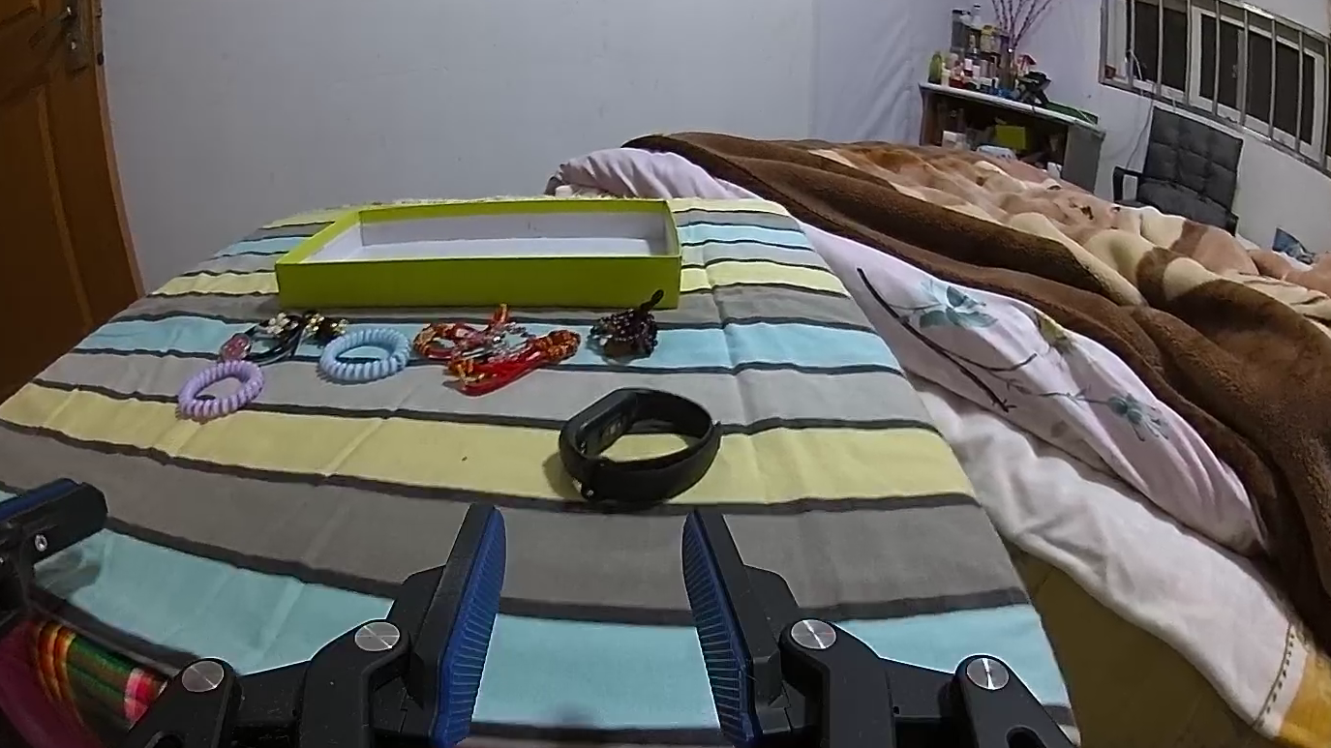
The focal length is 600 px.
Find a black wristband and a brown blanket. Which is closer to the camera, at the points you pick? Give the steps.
Black wristband: pixel (644, 481), depth ≈ 21.4 cm
Brown blanket: pixel (1053, 254), depth ≈ 55.9 cm
Depths: 21.4 < 55.9
Answer: black wristband
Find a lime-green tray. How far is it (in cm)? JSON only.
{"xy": [569, 271], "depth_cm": 36.0}
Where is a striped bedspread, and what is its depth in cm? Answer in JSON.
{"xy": [267, 528], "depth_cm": 20.0}
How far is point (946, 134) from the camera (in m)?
2.033
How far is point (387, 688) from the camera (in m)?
0.070
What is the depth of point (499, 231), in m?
0.503
